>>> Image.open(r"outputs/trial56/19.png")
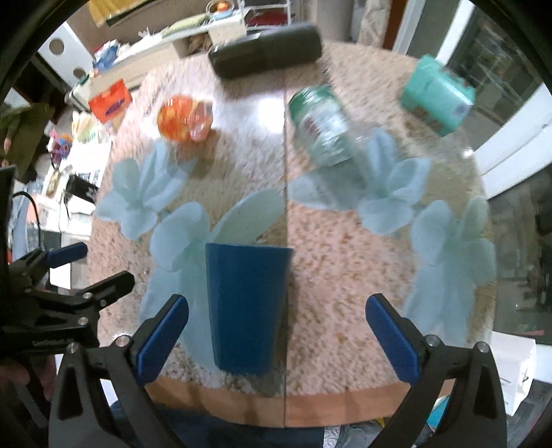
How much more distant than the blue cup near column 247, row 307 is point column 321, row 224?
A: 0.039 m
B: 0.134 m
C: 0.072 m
C

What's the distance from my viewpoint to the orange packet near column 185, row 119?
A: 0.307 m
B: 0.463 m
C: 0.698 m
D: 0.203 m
D

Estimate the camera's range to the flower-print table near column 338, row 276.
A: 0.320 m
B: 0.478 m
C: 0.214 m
C

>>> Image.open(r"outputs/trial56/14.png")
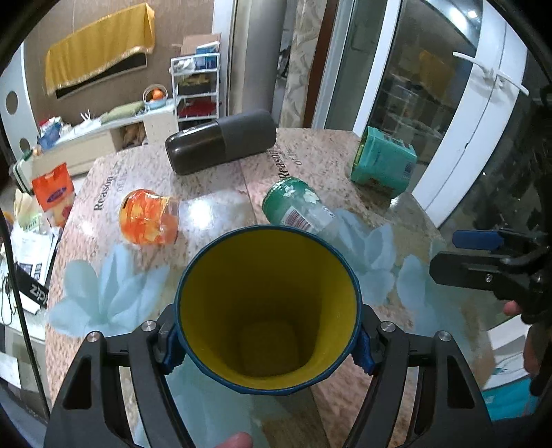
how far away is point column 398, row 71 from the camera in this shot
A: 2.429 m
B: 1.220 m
B

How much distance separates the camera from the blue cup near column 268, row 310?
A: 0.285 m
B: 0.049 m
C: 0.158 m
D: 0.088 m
C

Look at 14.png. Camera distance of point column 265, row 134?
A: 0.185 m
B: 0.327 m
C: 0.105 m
B

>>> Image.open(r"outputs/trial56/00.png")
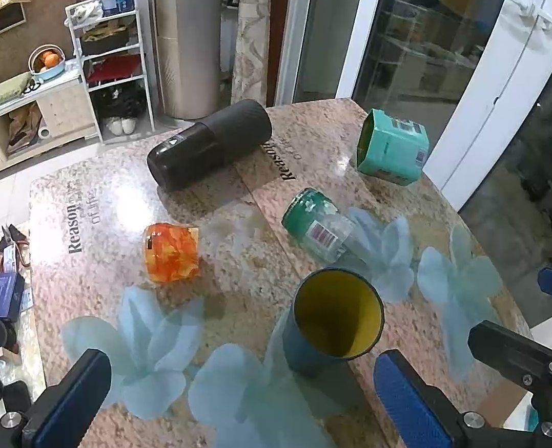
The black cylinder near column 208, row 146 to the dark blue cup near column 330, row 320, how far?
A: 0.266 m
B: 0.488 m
A

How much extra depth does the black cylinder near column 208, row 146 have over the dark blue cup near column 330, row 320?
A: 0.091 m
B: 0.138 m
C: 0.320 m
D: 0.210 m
A

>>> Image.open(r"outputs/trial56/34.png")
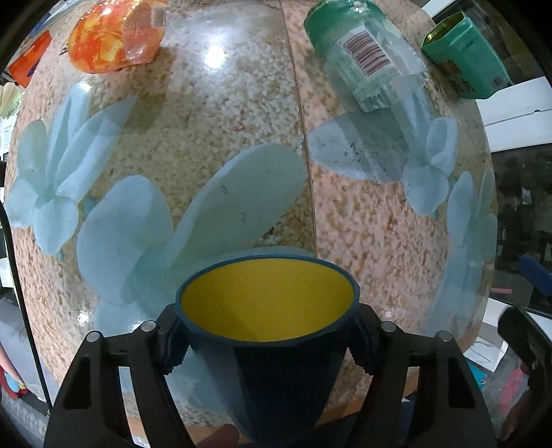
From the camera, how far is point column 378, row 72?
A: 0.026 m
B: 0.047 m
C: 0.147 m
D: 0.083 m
D

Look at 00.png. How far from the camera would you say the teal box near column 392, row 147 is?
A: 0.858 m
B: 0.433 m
B

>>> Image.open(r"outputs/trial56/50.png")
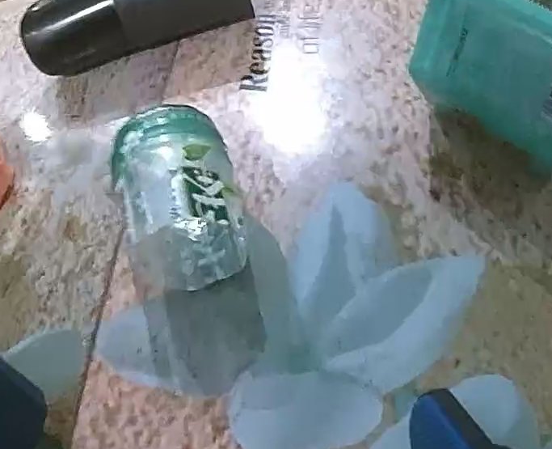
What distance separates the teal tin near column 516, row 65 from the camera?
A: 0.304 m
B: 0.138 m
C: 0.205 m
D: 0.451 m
C

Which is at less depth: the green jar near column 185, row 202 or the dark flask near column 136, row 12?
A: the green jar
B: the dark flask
A

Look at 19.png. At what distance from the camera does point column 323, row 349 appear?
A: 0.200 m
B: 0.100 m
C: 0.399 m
A

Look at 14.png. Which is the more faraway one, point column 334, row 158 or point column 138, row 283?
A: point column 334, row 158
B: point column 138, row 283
A

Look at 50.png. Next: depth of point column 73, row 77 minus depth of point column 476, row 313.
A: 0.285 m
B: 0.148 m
B

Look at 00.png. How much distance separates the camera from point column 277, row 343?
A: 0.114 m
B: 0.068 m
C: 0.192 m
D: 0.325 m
D

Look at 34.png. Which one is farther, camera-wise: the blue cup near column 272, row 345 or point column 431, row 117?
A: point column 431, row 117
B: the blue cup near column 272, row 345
A

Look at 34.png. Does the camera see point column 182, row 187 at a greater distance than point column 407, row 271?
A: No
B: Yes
A

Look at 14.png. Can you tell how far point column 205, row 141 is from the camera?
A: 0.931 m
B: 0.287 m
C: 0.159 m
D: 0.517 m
B

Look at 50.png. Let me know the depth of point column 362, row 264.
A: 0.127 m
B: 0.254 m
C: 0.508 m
B

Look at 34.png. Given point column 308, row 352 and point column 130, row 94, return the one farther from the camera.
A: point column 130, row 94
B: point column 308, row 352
A

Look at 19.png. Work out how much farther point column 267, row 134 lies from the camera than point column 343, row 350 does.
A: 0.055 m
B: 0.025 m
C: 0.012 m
A

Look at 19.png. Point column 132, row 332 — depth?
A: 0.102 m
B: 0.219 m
B

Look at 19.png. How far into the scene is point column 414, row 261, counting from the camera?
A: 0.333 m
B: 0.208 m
B

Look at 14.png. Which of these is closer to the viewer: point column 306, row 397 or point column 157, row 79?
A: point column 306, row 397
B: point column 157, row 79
A

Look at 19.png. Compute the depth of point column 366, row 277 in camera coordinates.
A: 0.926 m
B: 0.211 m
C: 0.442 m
B

